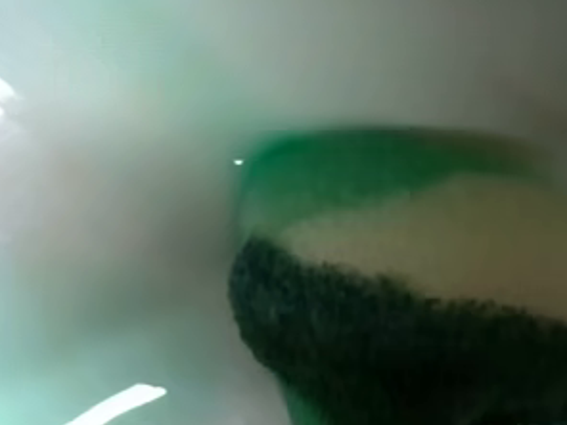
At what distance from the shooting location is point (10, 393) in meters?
0.09

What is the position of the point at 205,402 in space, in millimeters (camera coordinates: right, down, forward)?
(-11, 28, 96)

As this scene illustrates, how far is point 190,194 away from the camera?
0.08 meters

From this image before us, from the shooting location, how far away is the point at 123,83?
74 millimetres

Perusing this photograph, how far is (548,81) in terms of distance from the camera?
0.08m

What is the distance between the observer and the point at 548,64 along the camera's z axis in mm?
81

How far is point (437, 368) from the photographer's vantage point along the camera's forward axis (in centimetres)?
7.3

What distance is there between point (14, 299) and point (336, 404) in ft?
0.14

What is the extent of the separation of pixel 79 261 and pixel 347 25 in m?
0.04

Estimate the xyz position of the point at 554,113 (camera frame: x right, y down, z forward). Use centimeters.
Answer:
(3.9, -1.4, 8.4)

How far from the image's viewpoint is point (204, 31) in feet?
0.24

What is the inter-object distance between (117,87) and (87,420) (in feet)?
0.16

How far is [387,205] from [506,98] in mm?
24

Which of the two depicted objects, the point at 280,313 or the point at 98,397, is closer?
the point at 280,313

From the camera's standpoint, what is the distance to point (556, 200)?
8.8 centimetres

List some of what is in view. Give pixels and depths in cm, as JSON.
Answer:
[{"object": "wet plate", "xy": [25, 268], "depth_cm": 8.2}]
